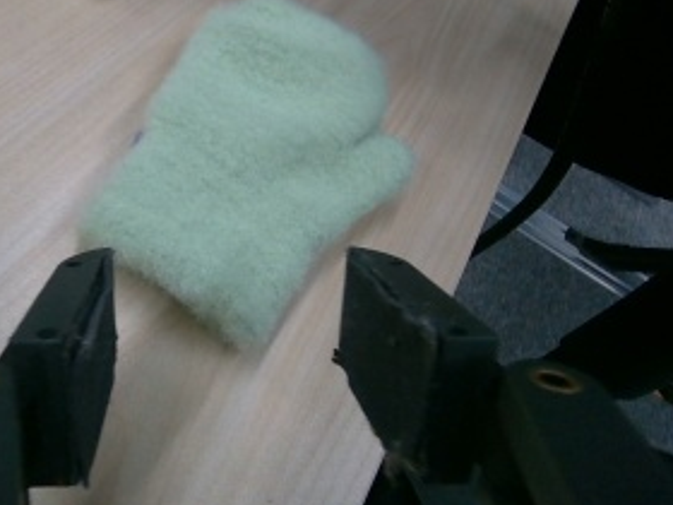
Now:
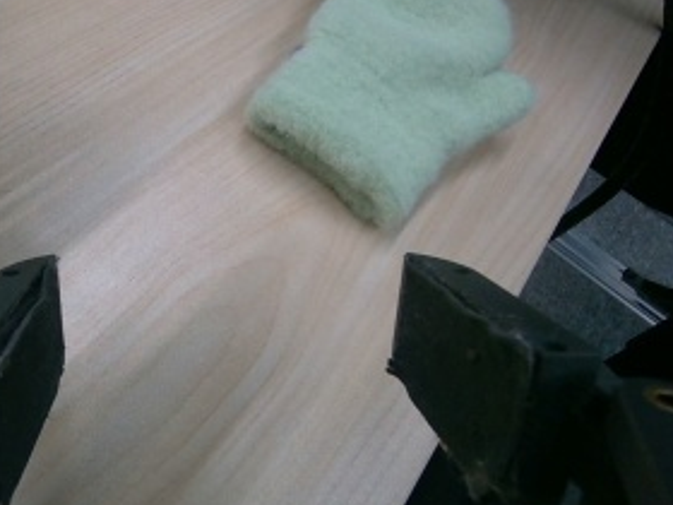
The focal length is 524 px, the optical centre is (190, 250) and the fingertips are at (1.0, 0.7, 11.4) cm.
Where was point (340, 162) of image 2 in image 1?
[180, 291]
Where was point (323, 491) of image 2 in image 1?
out of view
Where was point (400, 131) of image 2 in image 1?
[255, 235]
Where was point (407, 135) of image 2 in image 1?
[263, 240]
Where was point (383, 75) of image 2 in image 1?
[232, 169]
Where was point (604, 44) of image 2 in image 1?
[501, 63]
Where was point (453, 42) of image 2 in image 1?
[316, 111]
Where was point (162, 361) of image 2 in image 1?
out of view
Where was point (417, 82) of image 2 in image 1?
[273, 171]
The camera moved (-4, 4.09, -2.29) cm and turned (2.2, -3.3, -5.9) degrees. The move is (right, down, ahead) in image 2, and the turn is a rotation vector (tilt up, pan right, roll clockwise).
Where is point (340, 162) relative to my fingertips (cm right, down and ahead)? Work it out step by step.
In image 1: (180, 291)
Lens distortion: small
Without the rotation = (180, 291) rotated by (-2.2, 3.3, 5.9) degrees = (205, 312)
Disparity in y = 312 - 162 = 150 px
Pixels from centre = 312 - 250 = 62 px
Depth = (focal length * move down - pixels from centre * move ahead) / disparity = (524 * 4.09 - 62 * (-2.29)) / 150 = (2143.16 - (-141.98)) / 150 = 2285.14 / 150 = 15.2 cm
Right of the camera = (x - centre x) * depth / focal length = (340 - 190) * 15.2 / 524 = 4.4 cm
Down from the camera = (y - centre y) * depth / focal length = (162 - 250) * 15.2 / 524 = -2.6 cm
Offset = (right, down, depth) - fingertips = (4.4, -2.6, 15.2) - (1.0, 0.7, 11.4) = (3.4, -3.3, 3.8) cm
Between the fingers? no
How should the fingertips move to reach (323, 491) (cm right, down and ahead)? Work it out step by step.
In image 1: out of view, so can't triangulate
Depth by eye ~ 12.3 cm
Right of the camera = (x - centre x) * depth / focal length = (323 - 190) * 12.3 / 524 = 3.1 cm
Down from the camera = (y - centre y) * depth / focal length = (491 - 250) * 12.3 / 524 = 5.7 cm
Offset = (right, down, depth) - fingertips = (3.1, 5.7, 12.3) - (1.0, 0.7, 11.4) = (2.1, 5.0, 0.9) cm
Between the fingers? no
